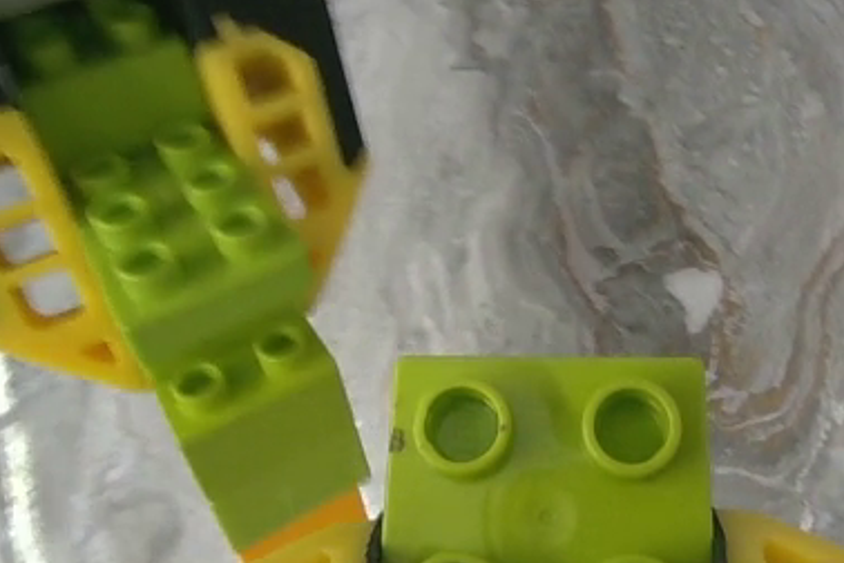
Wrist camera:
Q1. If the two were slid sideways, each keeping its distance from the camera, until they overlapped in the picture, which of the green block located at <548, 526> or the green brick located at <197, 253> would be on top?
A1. the green block

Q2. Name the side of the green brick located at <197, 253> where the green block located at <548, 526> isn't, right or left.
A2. left

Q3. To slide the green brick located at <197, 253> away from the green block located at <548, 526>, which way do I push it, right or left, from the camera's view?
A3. left

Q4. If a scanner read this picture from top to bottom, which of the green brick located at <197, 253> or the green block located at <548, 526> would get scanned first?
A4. the green brick

